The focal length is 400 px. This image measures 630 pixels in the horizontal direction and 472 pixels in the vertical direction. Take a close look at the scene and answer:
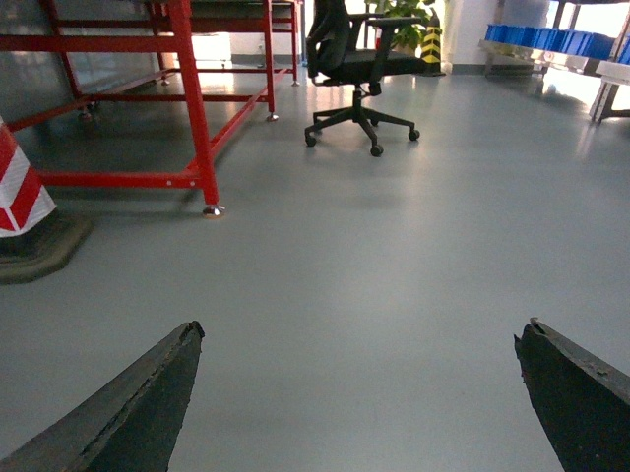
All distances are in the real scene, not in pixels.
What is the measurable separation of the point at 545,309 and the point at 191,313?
88.8cm

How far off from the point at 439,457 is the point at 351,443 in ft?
0.493

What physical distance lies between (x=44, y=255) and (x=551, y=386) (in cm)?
135.3

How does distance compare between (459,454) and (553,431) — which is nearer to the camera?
(553,431)

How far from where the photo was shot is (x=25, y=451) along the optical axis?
6.3 cm

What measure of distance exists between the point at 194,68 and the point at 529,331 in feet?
4.128

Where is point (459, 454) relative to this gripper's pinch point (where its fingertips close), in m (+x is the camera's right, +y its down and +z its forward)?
(0.228, 0.338, 0.571)

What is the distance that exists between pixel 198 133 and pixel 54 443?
1.290 metres

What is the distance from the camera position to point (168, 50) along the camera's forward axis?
110.9 centimetres

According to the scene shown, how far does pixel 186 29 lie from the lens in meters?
1.090

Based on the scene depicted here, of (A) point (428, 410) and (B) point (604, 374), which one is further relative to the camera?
(A) point (428, 410)

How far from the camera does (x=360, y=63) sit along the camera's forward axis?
1827 millimetres

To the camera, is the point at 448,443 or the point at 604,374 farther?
the point at 448,443

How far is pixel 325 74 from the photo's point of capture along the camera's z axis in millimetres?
1910

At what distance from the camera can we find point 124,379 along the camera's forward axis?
0.258 feet

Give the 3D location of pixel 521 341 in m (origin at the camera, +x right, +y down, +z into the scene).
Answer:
(0.051, 0.025, 0.099)

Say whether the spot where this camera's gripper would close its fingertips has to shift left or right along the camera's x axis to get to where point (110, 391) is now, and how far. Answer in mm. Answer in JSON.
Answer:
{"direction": "left", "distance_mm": 49}

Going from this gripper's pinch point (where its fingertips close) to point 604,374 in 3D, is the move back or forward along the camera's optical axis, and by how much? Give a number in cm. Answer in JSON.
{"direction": "back", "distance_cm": 2.5}

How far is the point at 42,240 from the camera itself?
3.815ft

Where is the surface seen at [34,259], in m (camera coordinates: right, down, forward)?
(-0.817, 0.039, 1.119)

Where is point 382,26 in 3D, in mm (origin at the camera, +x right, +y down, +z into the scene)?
(273, -979, 1740)

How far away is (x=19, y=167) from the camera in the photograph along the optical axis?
44.01 inches

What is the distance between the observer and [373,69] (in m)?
1.819

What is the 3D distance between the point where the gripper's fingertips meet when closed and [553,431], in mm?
49

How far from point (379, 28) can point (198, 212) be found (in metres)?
1.196
